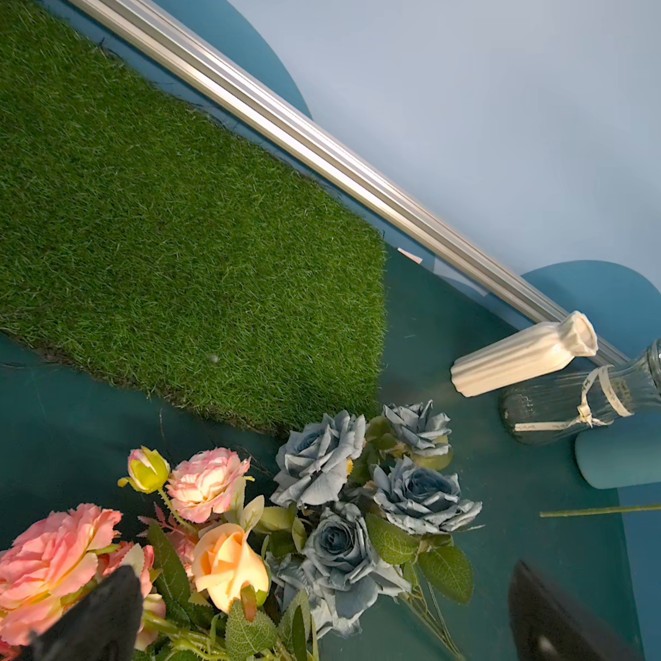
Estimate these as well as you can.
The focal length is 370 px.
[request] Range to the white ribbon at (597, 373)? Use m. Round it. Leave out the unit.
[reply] 0.49
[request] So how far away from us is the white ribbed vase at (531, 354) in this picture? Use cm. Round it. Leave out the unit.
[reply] 46
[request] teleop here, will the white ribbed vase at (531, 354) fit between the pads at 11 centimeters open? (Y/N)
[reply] Y
